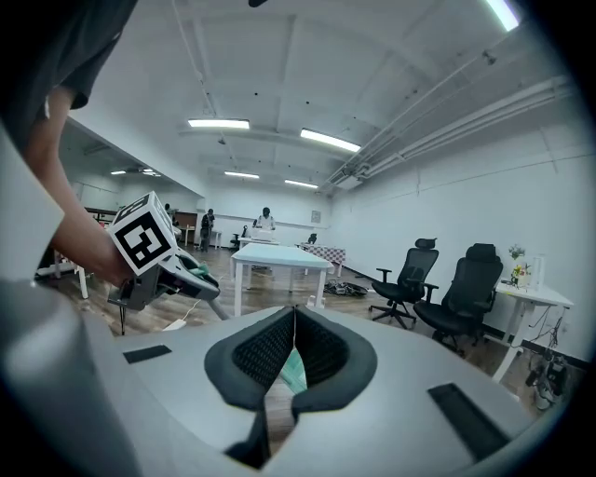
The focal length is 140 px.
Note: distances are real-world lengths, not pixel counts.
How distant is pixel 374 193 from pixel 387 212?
2.668 feet

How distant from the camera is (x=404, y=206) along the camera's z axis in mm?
2576

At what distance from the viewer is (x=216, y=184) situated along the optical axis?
16.866 feet

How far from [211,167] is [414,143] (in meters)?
6.292

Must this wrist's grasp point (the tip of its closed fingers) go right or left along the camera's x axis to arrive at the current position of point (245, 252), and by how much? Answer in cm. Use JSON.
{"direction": "left", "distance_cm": 46.1}

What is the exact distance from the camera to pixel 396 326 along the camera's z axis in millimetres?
1299

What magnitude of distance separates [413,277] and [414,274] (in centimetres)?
3.9

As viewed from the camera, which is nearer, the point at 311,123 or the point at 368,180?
the point at 311,123

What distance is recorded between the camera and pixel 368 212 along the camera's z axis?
3777 millimetres

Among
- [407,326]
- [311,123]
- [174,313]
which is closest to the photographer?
[174,313]

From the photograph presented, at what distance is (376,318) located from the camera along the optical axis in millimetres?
1385

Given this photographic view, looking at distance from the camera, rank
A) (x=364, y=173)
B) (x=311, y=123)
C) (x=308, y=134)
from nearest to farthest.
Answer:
(x=308, y=134)
(x=311, y=123)
(x=364, y=173)

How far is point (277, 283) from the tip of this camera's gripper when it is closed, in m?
2.655

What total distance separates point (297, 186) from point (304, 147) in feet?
8.010

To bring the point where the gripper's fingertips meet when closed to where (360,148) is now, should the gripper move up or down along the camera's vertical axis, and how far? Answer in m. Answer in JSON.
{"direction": "up", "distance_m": 1.772}

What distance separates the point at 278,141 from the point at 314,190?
2.981m

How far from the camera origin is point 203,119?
184.1 cm

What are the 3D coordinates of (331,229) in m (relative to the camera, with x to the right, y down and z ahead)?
(1.494, -0.251, 5.954)

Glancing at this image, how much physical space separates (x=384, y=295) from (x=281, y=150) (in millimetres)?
4254

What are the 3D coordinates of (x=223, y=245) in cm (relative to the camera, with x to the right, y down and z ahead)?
(-299.2, 41.0, 532.6)

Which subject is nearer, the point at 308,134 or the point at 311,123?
the point at 308,134

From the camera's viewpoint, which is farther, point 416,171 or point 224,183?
point 224,183

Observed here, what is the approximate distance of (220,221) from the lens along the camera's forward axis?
5259 millimetres

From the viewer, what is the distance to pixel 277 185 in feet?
18.377

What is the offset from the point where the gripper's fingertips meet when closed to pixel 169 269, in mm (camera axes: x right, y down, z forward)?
(-163, -7, 41)

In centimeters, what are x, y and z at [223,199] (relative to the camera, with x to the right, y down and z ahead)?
(-297.8, -144.5, 522.3)

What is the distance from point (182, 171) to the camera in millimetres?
3411
